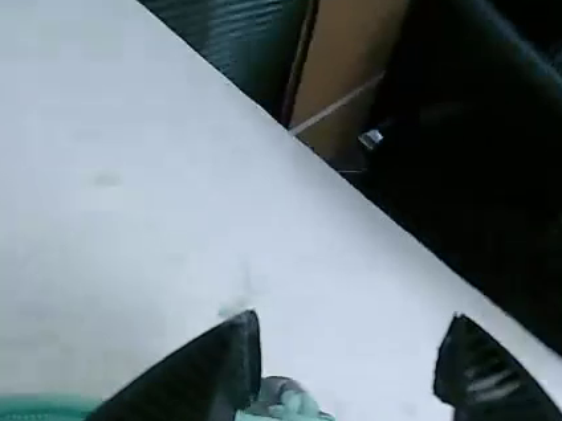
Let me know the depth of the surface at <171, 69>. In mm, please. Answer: 613 mm
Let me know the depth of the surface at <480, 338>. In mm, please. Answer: 123 mm
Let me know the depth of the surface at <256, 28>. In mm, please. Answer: 1285 mm
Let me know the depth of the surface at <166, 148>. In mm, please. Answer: 541 mm
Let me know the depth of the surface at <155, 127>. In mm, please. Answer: 553 mm
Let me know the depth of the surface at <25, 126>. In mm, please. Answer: 502 mm
